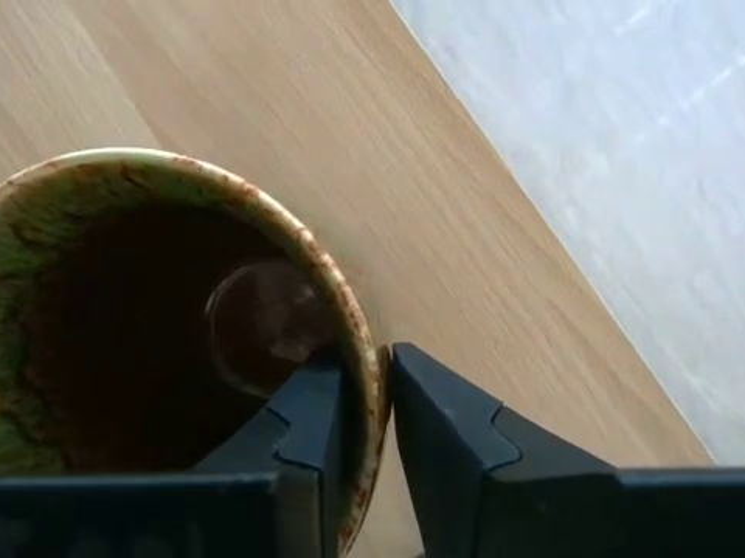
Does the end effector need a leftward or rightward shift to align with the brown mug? left
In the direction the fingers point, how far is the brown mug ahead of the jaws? 0.9 cm
